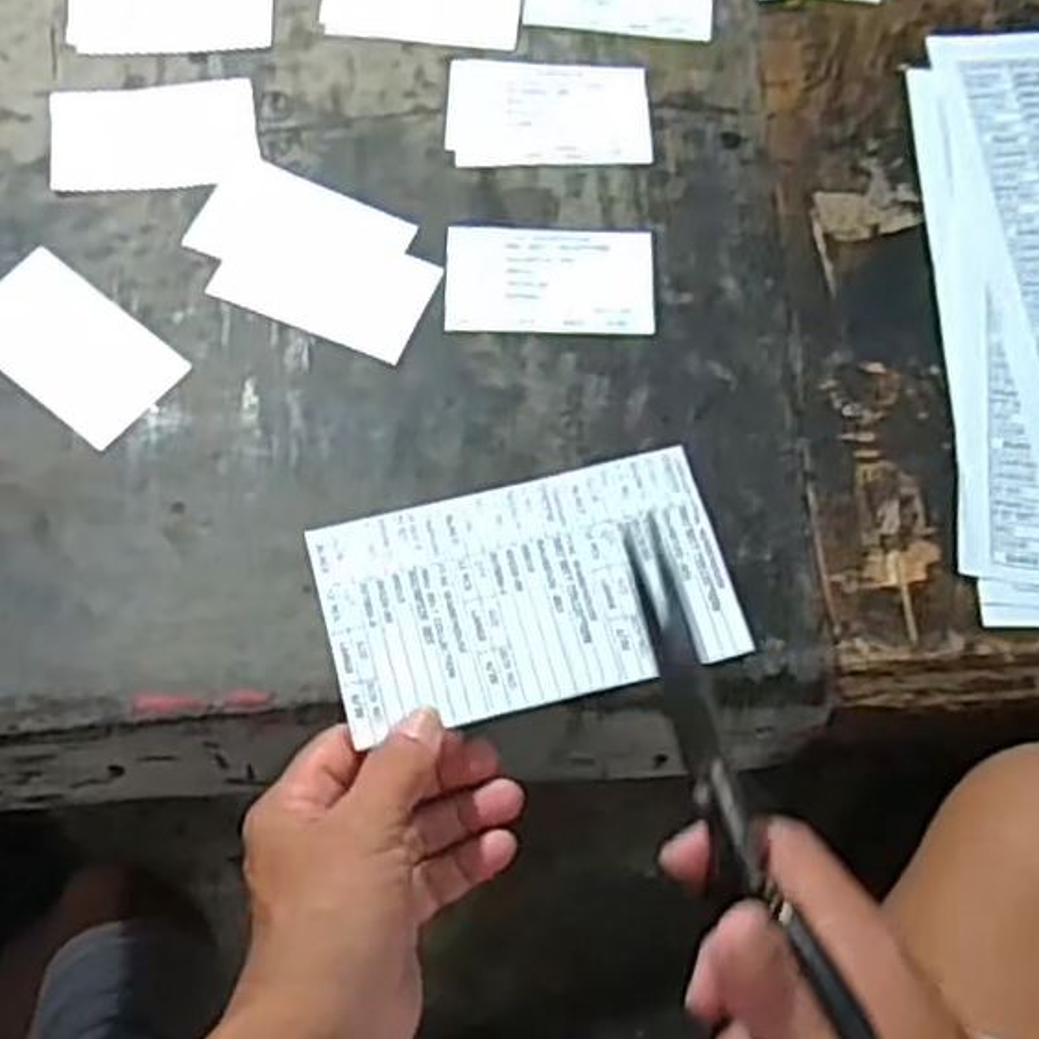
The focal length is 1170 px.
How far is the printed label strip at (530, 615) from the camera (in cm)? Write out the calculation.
Edge pixels: (329, 644), (722, 552)
Physical size ~ 15.6 cm
Size in the image = sqrt((722 - 329)**2 + (644 - 552)**2) = 404 px
Distance = focal length * physical size / size in the image = 1170 * 15.6 / 404 = 45.2 cm
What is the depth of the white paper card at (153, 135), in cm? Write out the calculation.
Edge pixels: (49, 146), (257, 131)
Physical size ~ 9.5 cm
Size in the image = sqrt((257 - 49)**2 + (146 - 131)**2) = 209 px
Distance = focal length * physical size / size in the image = 1170 * 9.5 / 209 = 53.2 cm
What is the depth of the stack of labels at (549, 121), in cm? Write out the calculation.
Edge pixels: (446, 114), (650, 114)
Physical size ~ 9.4 cm
Size in the image = 650 - 446 = 204 px
Distance = focal length * physical size / size in the image = 1170 * 9.4 / 204 = 53.9 cm
